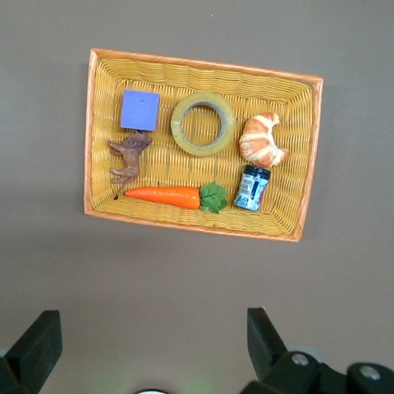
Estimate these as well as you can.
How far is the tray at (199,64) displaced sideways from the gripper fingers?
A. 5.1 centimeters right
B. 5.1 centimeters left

A.

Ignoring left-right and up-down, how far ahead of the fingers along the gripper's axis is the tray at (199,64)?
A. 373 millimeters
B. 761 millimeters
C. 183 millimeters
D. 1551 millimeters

A.

